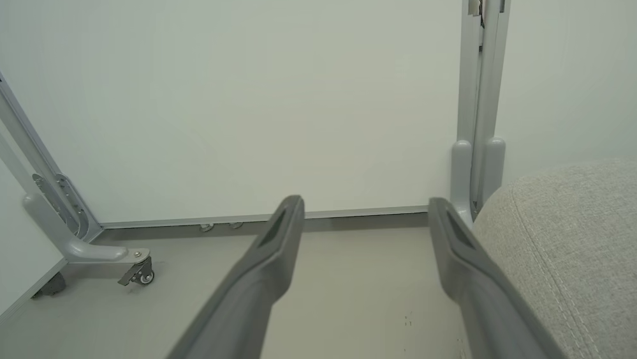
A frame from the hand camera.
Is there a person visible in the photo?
No, nobody is visible.
Guess how far the spot at pixel 333,31 is from the lens. I need it in millimeters.
552 mm
Report the depth value at the seat at pixel 615,239. I need it in millimeters.
201 mm
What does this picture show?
Two grey gripper fingers reach over a pale floor toward large white panels in grey frames, with a rounded, light fabric-covered object on the right.
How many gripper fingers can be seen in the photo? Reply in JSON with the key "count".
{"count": 2}
